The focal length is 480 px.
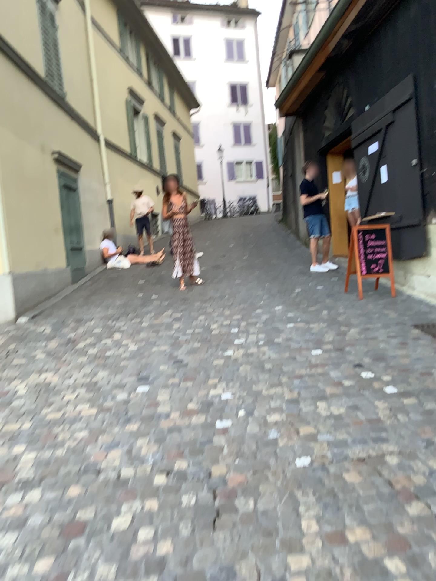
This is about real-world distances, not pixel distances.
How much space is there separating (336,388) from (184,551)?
187 cm

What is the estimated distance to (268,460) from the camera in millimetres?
2604

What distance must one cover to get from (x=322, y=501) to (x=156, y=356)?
2.50 m

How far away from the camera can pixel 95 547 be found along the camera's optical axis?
203 cm

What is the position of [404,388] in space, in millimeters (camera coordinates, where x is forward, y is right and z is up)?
(3412, 1324, -736)

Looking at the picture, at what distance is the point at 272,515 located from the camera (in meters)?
2.15

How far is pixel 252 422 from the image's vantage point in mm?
3061

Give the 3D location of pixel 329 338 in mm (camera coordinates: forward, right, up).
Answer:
(4668, 1086, -523)

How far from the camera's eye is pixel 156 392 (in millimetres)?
3631

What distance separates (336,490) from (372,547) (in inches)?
15.4

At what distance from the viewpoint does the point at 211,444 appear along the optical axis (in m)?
2.81

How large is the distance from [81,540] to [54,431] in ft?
3.79

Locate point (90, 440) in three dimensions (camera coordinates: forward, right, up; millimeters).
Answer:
(2963, -775, -960)

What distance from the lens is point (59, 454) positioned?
2.82 meters

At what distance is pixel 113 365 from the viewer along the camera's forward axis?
4.29 metres

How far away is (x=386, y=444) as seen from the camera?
2.67 metres

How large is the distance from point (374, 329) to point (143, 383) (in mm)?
2415
